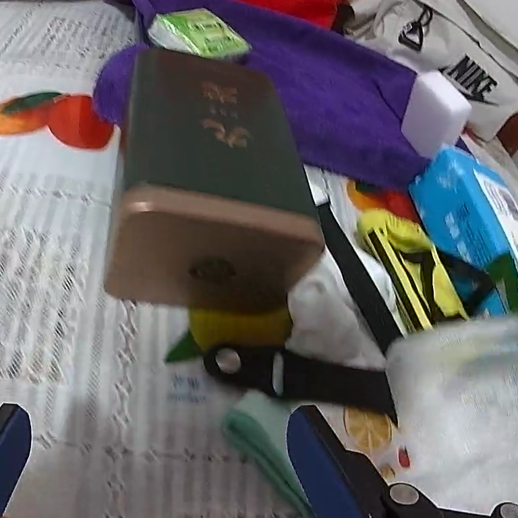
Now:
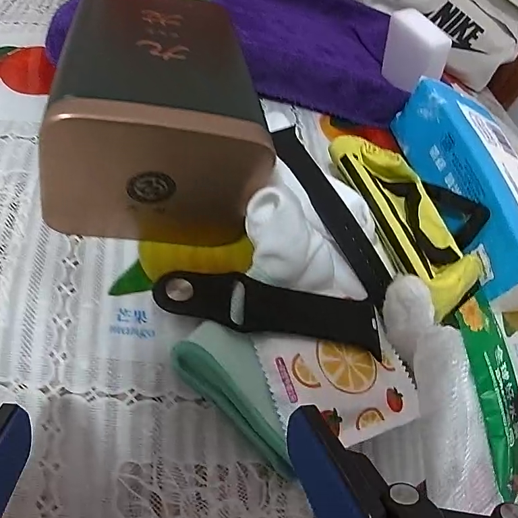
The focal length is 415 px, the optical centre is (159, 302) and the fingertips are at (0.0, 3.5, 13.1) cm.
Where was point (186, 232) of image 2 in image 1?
[231, 302]
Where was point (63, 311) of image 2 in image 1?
[124, 377]
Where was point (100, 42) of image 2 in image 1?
[166, 118]
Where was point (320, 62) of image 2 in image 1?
[348, 124]
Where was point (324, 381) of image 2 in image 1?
[348, 442]
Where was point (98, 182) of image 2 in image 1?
[163, 261]
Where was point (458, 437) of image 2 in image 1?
[464, 483]
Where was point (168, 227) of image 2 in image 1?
[215, 297]
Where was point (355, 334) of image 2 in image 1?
[375, 401]
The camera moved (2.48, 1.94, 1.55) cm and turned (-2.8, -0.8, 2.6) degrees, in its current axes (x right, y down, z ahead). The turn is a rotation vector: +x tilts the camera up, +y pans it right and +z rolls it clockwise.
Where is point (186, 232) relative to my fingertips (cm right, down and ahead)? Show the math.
Match in image 1: (231, 302)
Lens distortion: small
Corrected for the turn = (231, 302) rotated by (2.8, 0.8, -2.6) degrees = (237, 278)
Shift in x = 237 - 186 = 51 px
Pixels from centre = 237 - 159 = 78 px
Depth = (focal length * move right - pixels from centre * move ahead) / shift = (415 * 2.48 - 78 * 1.55) / 51 = (1029.2 - 120.9) / 51 = 908.3 / 51 = 17.8 cm
Right of the camera = (x - centre x) * depth / focal length = (186 - 159) * 17.8 / 415 = 1.2 cm
Down from the camera = (y - centre y) * depth / focal length = (232 - 302) * 17.8 / 415 = -3.0 cm
Offset = (right, down, depth) - fingertips = (1.2, -3.0, 17.8) - (0.0, 3.5, 13.1) = (1.2, -6.5, 4.7) cm
Between the fingers? no
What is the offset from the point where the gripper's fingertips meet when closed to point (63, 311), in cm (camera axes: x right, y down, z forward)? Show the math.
Match in image 1: (124, 377)
Lens distortion: small
Corrected for the turn = (124, 377) rotated by (2.8, 0.8, -2.6) degrees = (133, 358)
Shift in x = 133 - 63 = 70 px
Pixels from centre = 133 - 159 = -26 px
Depth = (focal length * move right - pixels from centre * move ahead) / shift = (415 * 2.48 - (-26) * 1.55) / 70 = (1029.2 - (-40.3)) / 70 = 1069.5 / 70 = 15.3 cm
Right of the camera = (x - centre x) * depth / focal length = (63 - 159) * 15.3 / 415 = -3.5 cm
Down from the camera = (y - centre y) * depth / focal length = (311 - 302) * 15.3 / 415 = 0.3 cm
Offset = (right, down, depth) - fingertips = (-3.5, 0.3, 15.3) - (0.0, 3.5, 13.1) = (-3.5, -3.2, 2.2) cm
Between the fingers? no
